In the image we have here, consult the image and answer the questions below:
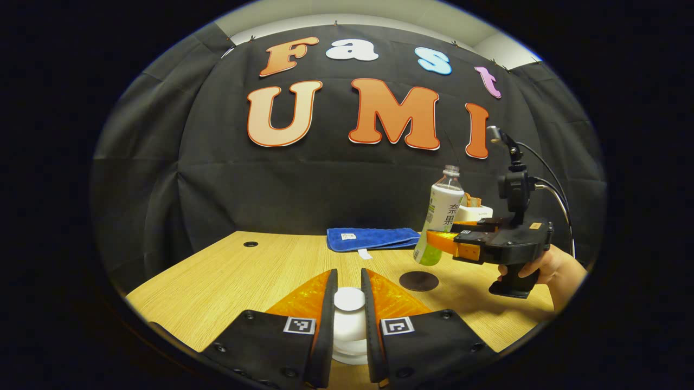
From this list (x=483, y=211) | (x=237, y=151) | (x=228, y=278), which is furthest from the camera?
(x=237, y=151)

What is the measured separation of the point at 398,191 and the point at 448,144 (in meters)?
0.30

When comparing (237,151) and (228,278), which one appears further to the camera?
(237,151)

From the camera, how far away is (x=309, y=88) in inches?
21.34

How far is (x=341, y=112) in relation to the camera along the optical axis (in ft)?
1.87

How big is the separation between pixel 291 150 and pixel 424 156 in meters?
0.49

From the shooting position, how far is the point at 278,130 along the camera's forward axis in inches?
22.77

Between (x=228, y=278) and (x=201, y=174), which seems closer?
(x=228, y=278)

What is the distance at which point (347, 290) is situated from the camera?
0.11m

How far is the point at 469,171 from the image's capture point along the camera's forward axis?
565 millimetres

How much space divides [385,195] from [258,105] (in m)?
0.66

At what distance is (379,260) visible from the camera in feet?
1.56

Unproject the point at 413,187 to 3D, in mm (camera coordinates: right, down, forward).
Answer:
(252, -42, 620)

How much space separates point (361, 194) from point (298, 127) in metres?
0.37

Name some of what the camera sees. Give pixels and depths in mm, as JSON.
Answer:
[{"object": "wooden table", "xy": [260, 271], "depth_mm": 372}]

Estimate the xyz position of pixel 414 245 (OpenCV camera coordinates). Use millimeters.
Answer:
(230, 186, 538)

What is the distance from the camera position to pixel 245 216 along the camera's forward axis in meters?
0.64

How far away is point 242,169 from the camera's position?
0.59 metres
